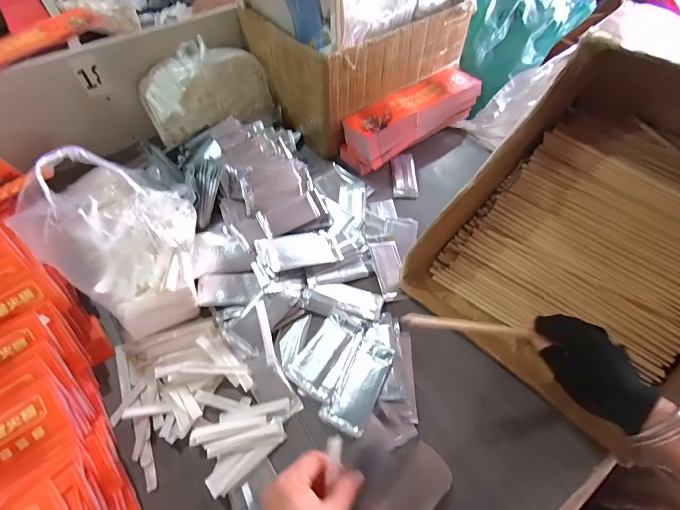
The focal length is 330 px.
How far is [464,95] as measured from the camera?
2.502 feet

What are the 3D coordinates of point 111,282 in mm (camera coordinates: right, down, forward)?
(-313, 38, 456)

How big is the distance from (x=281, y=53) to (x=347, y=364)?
0.57 m

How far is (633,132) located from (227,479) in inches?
30.67

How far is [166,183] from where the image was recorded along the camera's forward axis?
0.62 metres

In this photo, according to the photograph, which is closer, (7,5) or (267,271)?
(267,271)

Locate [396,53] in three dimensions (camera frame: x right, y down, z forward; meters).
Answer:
(0.110, -0.393, 0.650)

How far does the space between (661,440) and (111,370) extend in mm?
656

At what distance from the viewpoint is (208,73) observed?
66.0cm

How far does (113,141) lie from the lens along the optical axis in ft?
2.30

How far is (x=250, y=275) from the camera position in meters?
0.53

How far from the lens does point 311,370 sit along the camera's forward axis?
47.3 cm

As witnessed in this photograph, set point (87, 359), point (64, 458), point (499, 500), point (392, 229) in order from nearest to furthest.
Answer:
point (64, 458)
point (499, 500)
point (87, 359)
point (392, 229)

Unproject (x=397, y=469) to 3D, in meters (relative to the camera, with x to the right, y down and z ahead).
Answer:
(0.070, 0.263, 0.408)

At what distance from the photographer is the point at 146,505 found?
1.289 ft

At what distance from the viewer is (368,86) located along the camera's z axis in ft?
2.15

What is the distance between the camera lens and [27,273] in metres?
0.44

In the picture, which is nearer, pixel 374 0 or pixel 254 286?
pixel 254 286

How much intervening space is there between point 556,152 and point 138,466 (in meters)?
0.75

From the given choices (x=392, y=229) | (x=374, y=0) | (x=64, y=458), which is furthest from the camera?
(x=374, y=0)

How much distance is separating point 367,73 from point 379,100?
0.07m

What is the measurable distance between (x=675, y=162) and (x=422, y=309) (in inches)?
17.45

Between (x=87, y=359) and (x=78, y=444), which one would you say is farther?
(x=87, y=359)
